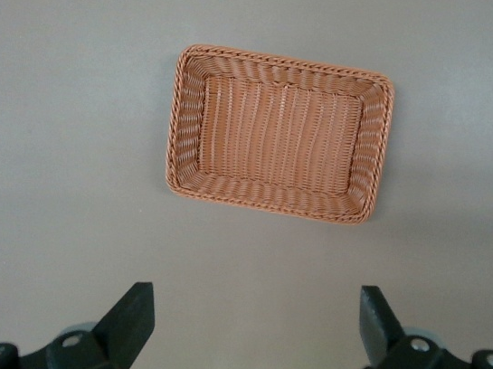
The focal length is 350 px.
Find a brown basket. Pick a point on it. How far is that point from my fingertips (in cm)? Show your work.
Where the fingertips would meet: pixel (257, 304), depth ≈ 16.4 cm
Brown basket: pixel (275, 134), depth ≈ 61.8 cm
Ahead = object depth - fingertip depth = 61.8 - 16.4 = 45.4 cm
Right of the fingertips ≈ 0.3 cm
Down from the fingertips ≈ -12.9 cm
Total distance = √(ahead² + right² + down²) = √(45.4² + 0.3² + (-12.9)²) = 47.2 cm
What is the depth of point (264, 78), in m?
0.592
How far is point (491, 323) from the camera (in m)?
0.653
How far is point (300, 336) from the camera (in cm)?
67.3
